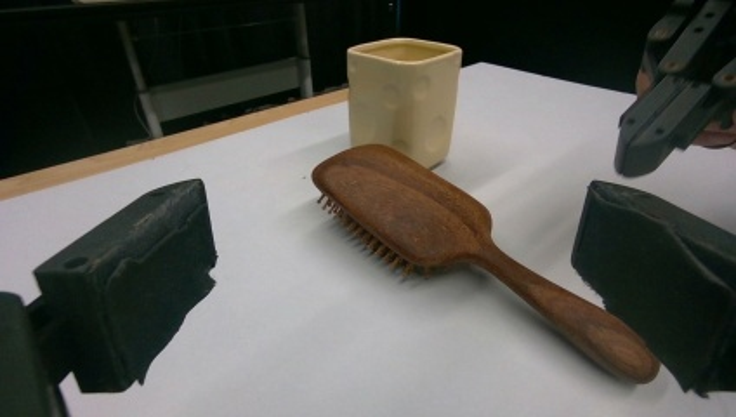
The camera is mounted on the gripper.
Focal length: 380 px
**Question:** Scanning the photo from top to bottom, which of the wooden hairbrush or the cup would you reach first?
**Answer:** The cup.

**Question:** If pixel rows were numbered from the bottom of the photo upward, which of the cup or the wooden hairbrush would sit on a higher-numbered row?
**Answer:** The cup.

